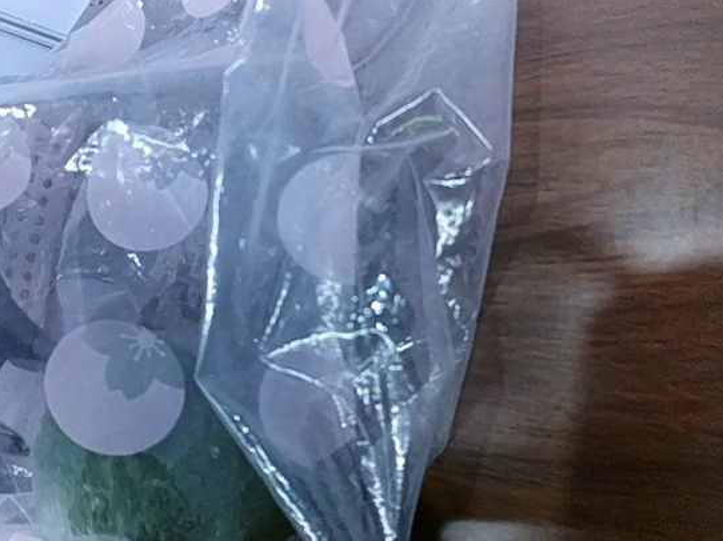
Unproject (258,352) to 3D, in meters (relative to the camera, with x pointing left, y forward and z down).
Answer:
(0.023, 0.096, 0.018)

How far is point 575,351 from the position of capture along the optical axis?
74mm

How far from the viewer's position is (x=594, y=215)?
2.95 inches

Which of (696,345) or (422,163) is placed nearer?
(696,345)

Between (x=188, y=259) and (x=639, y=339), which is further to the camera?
(x=188, y=259)

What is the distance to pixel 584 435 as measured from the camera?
0.070 meters

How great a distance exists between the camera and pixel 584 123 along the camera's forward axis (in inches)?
3.06

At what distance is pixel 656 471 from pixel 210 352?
0.303 ft

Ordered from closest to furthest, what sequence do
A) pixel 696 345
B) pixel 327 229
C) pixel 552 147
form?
1. pixel 696 345
2. pixel 552 147
3. pixel 327 229

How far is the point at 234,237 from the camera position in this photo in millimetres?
109

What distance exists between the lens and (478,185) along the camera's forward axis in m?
0.091

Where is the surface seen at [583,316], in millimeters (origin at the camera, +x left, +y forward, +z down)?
(-39, 74, 8)

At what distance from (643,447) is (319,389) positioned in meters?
0.064

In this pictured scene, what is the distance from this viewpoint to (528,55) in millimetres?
87

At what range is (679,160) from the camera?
2.57 inches

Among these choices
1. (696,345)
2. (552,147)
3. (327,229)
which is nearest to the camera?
(696,345)

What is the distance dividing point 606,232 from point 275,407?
73mm

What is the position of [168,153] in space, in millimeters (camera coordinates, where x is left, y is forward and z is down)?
(56, 121, -34)

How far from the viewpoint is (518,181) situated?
8.6cm

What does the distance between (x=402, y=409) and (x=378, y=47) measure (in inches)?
3.66

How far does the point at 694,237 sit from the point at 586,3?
5.6 centimetres

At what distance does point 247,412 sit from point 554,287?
0.065 meters

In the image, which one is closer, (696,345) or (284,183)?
(696,345)
